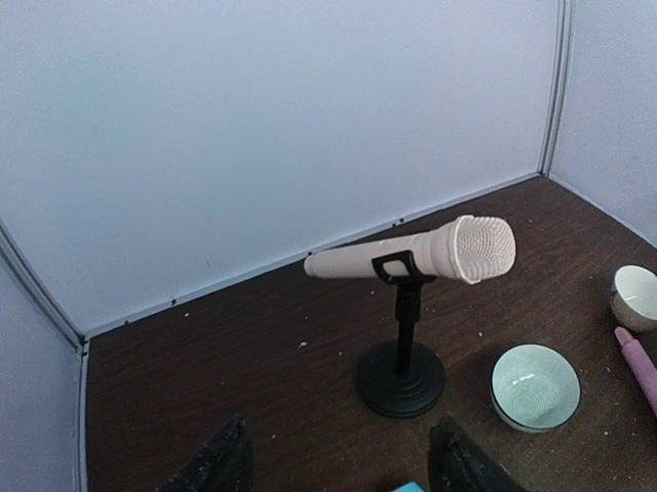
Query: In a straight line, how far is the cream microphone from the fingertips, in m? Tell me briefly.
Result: It's 0.169 m.
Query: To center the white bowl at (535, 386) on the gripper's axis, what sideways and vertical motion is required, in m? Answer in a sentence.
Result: It's 0.239 m to the right and 0.204 m down in the gripper's frame.
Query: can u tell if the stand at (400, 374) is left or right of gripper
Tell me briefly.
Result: Going by the photo, right.
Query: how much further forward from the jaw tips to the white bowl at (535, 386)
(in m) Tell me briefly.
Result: About 0.196 m along the axis.
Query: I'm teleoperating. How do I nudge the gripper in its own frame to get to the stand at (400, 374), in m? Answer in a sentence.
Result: It's 0.074 m to the right, 0.207 m down and 0.240 m forward.
